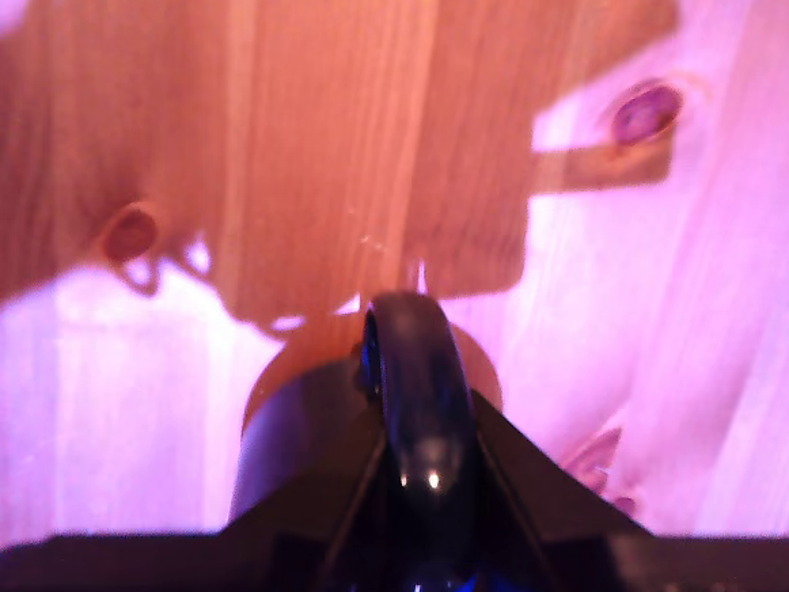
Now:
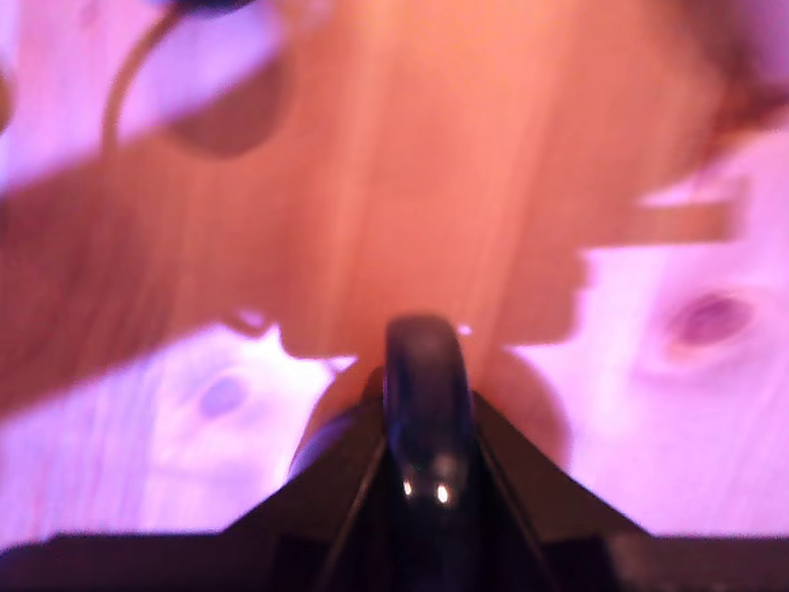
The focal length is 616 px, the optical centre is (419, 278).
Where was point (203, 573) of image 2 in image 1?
on the gripper
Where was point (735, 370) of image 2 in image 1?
[666, 167]
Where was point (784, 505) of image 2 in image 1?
[720, 305]
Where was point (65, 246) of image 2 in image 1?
out of view
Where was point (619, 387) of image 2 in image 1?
[553, 195]
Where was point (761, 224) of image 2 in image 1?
[685, 2]
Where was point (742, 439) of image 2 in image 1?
[676, 240]
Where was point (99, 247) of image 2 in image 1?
out of view
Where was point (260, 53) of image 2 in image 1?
out of view
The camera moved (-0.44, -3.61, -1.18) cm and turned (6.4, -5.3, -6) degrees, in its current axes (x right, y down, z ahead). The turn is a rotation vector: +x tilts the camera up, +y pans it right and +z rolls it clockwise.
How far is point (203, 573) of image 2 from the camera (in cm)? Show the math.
Match in image 1: it moves with the camera, so can't triangulate
Depth ≈ 5.3 cm
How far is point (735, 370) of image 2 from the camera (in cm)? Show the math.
Match in image 1: (666, 167)
Lens distortion: small
Corrected for the turn = (666, 167) rotated by (-6.4, 5.3, 6) degrees = (739, 264)
Disparity in y = 264 - 370 = -106 px
Pixels from centre = 264 - 278 = -14 px
Depth = (focal length · move down - pixels from centre · move ahead) / disparity = (616 · (-3.61) - (-14) · (-1.18)) / (-106) = (-2223.76 - 16.52) / (-106) = -2240.28 / (-106) = 21.1 cm
